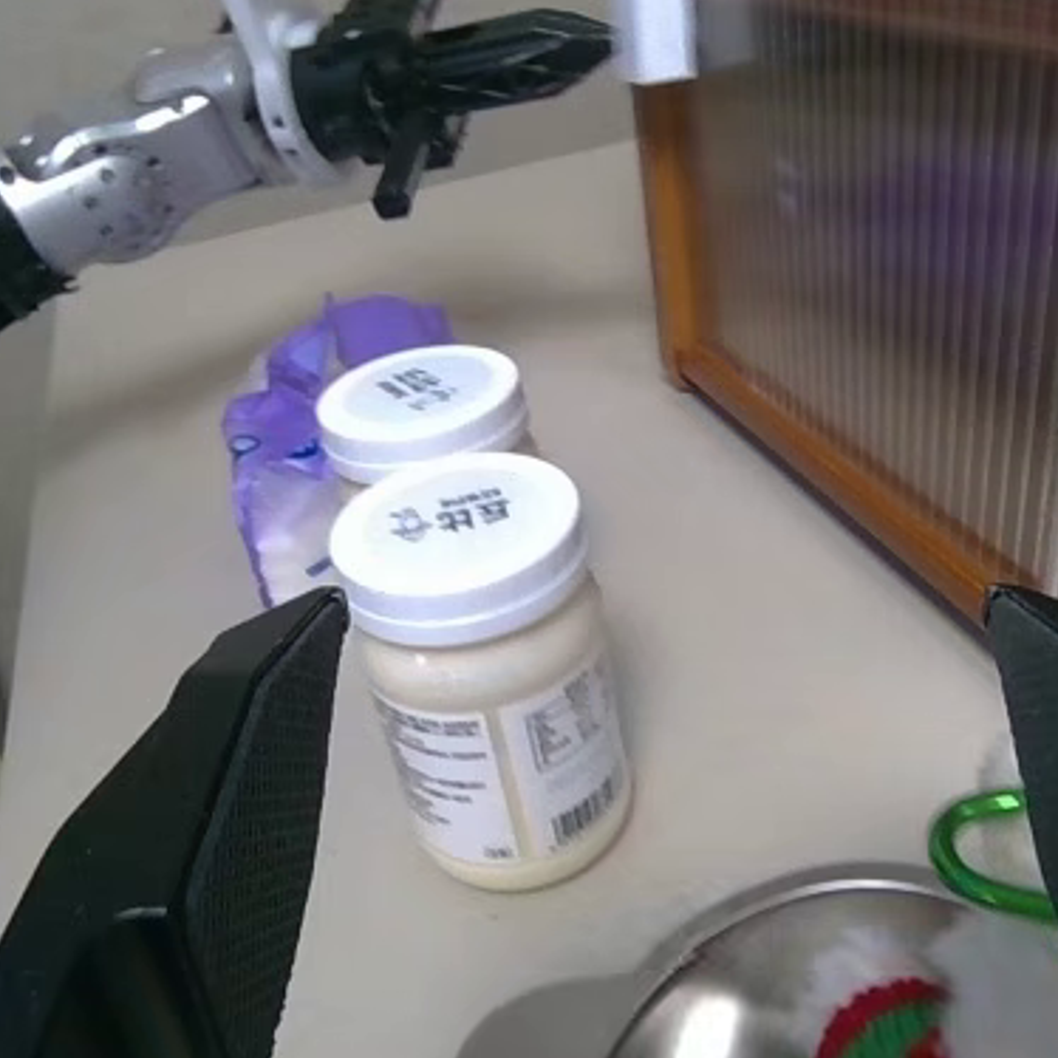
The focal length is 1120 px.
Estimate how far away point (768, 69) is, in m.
0.305
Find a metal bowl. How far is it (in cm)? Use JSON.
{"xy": [705, 1022], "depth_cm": 19.0}
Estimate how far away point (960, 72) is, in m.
0.232
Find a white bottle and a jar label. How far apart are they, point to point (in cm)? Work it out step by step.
White bottle: pixel (459, 555), depth ≈ 21.8 cm
Jar label: pixel (448, 762), depth ≈ 23.1 cm
Gap in the image plane ≈ 4.3 cm
Depth gap = 23.1 - 21.8 = 1.3 cm
Straight-line distance = √(gap in the image plane² + depth gap²) = √(4.3² + 1.3²) = 4.5 cm
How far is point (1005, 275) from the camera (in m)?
0.236
